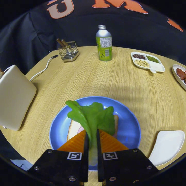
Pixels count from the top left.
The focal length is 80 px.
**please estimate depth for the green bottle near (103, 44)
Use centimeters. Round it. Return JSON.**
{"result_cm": 29}

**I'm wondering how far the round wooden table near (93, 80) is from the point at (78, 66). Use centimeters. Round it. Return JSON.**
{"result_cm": 13}

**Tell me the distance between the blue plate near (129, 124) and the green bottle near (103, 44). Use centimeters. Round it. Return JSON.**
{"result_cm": 33}

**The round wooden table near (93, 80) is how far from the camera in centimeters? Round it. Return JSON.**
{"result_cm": 30}

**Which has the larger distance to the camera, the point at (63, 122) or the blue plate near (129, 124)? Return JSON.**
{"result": "point at (63, 122)"}

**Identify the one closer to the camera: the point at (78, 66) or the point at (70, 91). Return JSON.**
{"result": "point at (70, 91)"}

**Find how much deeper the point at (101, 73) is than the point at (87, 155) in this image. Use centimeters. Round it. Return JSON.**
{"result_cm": 25}

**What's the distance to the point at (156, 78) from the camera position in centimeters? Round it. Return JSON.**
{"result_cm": 27}

